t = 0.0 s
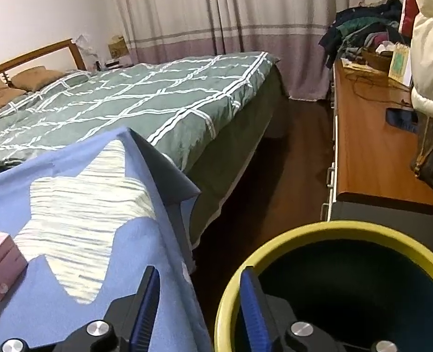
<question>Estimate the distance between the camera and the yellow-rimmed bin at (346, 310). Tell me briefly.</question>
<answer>Maybe 0.30 m.</answer>
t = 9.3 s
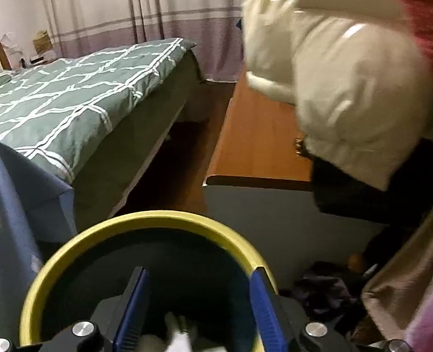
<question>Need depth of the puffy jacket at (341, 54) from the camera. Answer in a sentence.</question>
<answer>That's 0.18 m.</answer>
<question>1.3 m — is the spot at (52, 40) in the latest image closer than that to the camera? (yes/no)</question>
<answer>No</answer>
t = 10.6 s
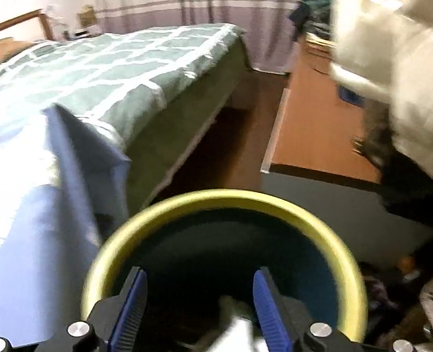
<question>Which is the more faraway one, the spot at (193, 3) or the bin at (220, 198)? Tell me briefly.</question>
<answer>The spot at (193, 3), by depth.</answer>
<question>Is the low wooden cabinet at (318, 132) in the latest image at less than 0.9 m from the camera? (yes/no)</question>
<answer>Yes</answer>
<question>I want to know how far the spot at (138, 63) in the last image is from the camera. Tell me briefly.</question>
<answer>Roughly 1.20 m from the viewpoint.</answer>
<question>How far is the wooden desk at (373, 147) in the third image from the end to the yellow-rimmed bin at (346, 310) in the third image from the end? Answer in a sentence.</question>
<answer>I'd say 0.50 m.</answer>
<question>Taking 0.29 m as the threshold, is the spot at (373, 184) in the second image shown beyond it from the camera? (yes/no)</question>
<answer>No</answer>
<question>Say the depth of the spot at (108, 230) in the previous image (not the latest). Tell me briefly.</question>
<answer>Somewhere near 0.29 m.</answer>
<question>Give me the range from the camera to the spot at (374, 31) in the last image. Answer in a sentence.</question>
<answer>I'd estimate 0.22 m.</answer>
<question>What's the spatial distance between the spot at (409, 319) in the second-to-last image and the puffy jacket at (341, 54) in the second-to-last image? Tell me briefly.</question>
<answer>About 0.24 m.</answer>
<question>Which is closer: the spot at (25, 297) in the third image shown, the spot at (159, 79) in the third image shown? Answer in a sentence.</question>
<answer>The spot at (25, 297) in the third image shown is closest.</answer>
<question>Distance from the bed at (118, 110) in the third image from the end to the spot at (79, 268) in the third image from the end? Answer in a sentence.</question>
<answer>I'd say 1.12 m.</answer>
